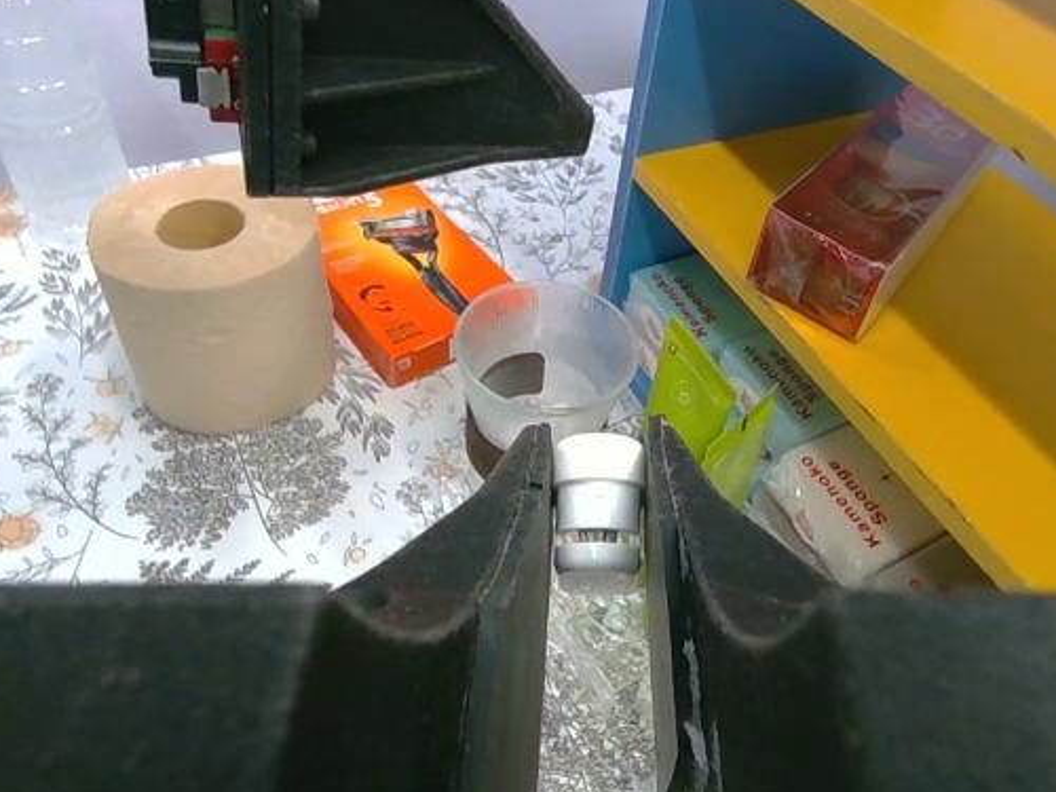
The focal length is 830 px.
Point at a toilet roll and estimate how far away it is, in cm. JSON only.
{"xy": [197, 298], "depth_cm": 37.8}
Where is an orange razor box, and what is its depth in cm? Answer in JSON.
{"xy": [398, 277], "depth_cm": 52.0}
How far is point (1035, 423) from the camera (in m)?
0.334
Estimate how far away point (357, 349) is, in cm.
50.3
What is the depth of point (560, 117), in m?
0.204
